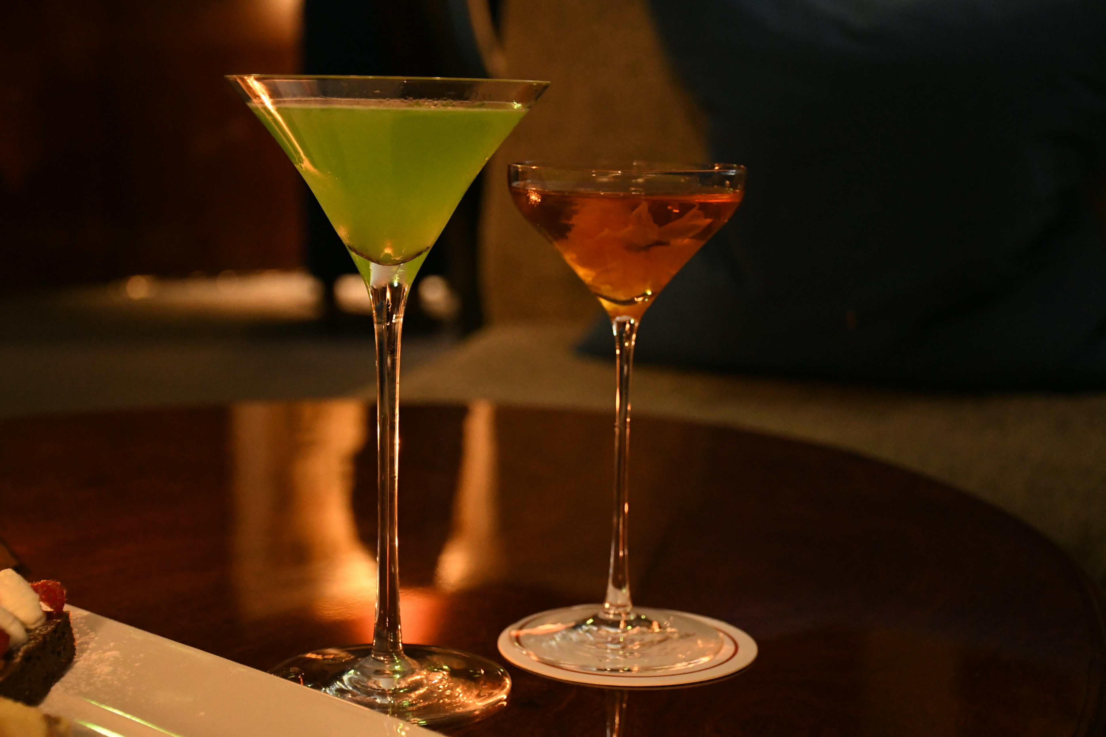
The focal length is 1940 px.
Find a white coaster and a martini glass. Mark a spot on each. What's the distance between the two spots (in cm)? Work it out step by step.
White coaster: pixel (693, 673), depth ≈ 67.5 cm
Martini glass: pixel (387, 238), depth ≈ 67.7 cm
Offset across the image ≈ 18.5 cm
Depth offset = 67.7 - 67.5 = 0.2 cm
Total distance = √(offset across the image² + depth offset²) = √(18.5² + 0.2²) = 18.5 cm
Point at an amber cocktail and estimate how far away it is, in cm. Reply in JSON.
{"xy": [623, 279], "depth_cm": 74.1}
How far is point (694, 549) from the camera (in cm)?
83.1
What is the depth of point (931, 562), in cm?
81.2
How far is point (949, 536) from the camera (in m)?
0.848
